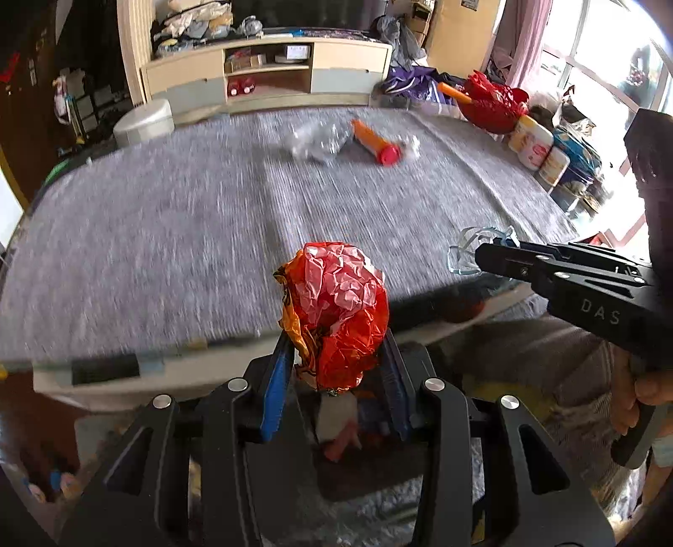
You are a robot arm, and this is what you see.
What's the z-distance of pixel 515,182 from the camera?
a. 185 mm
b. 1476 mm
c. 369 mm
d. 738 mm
c. 369 mm
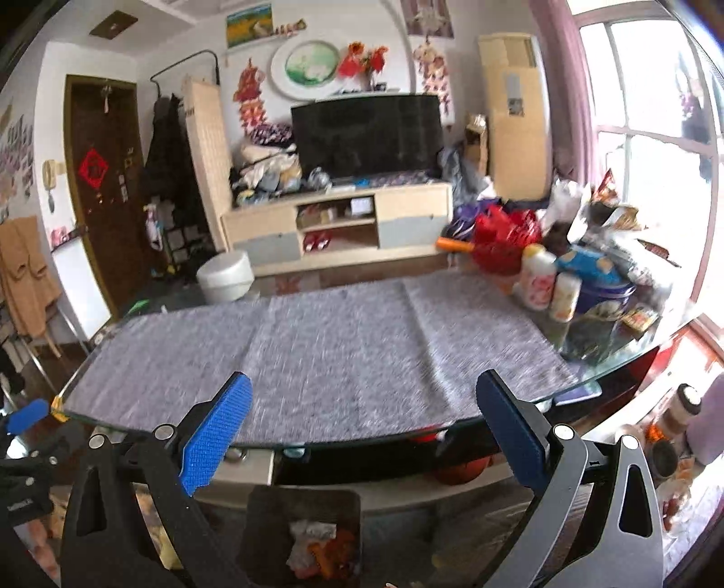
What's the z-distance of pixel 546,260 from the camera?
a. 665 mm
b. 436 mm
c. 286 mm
b. 436 mm
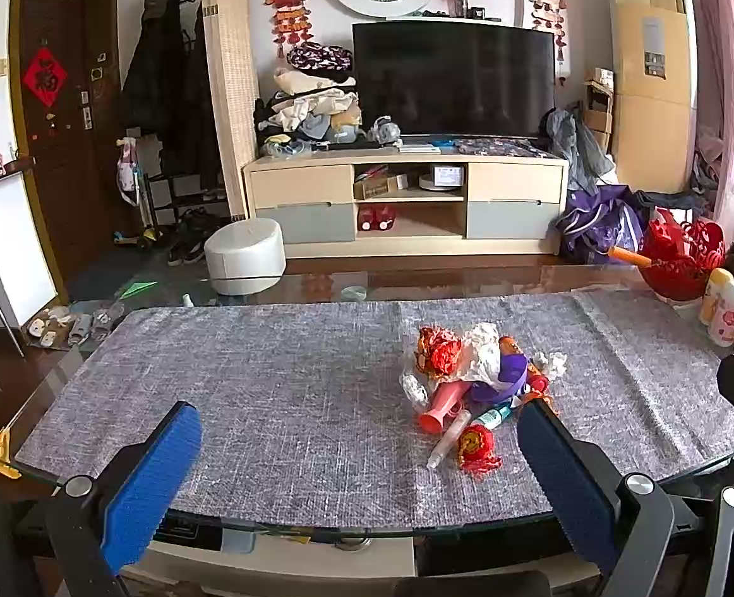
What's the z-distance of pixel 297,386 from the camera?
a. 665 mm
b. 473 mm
b. 473 mm
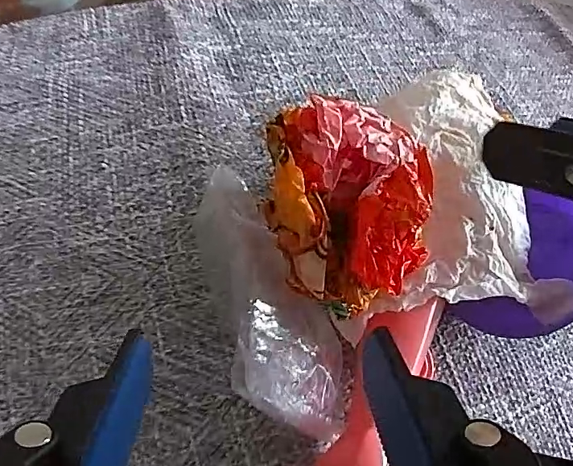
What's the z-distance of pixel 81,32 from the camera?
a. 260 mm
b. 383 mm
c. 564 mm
a. 260 mm
